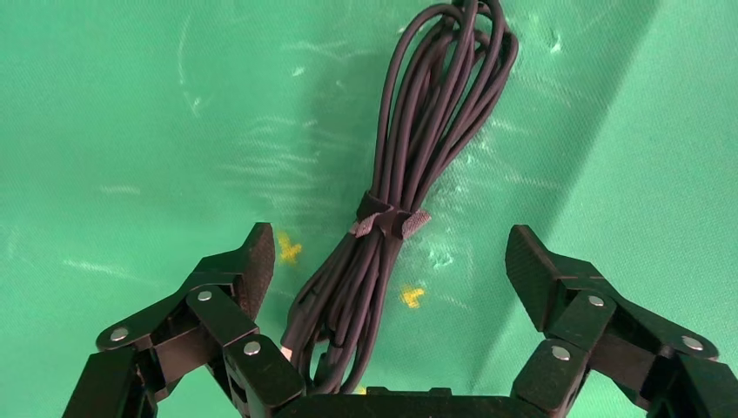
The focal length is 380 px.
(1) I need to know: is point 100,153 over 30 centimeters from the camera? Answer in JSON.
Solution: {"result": false}
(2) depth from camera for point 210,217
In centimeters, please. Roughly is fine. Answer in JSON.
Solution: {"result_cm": 18}
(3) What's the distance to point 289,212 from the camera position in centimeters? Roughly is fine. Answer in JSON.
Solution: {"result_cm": 18}
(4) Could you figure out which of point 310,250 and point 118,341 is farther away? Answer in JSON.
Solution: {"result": "point 310,250"}
